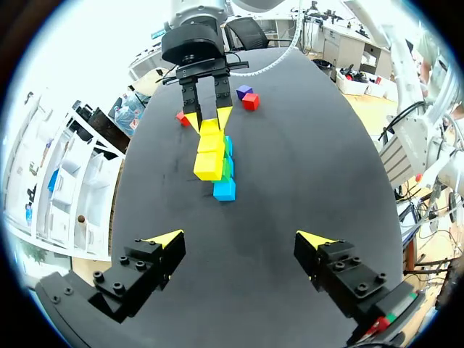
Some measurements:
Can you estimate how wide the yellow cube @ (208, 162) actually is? around 3.8 cm
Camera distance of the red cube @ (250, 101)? around 32.2 cm
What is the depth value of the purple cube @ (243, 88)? around 34.6 cm
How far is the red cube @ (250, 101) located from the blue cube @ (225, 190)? around 21.8 cm
